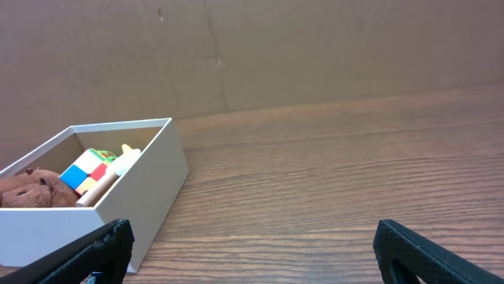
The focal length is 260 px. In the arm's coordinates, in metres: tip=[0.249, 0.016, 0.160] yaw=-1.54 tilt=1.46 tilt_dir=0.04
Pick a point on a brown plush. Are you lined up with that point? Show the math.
Brown plush: at (35, 188)
Where the gripper would land if it went straight down: below the image
Error right in the image: about -0.263 m
Error up in the image: about 0.157 m
Image right, in the arm's axes = (cos(yaw), sin(yaw)) = (cos(-1.54), sin(-1.54)) = (0.031, -1.000)
Image up, in the arm's axes = (-sin(yaw), cos(yaw)) = (1.000, 0.031)
Move = error right * image right + error up * image up = -0.263 * (0.031, -1.000) + 0.157 * (1.000, 0.031) = (0.149, 0.268) m
New position = tip + move = (0.249, 0.016) + (0.149, 0.268) = (0.398, 0.284) m
Distance to move = sqrt(0.149^2 + 0.268^2) = 0.307 m
Lined up (within 0.02 m)? 0.307 >= 0.02, so no
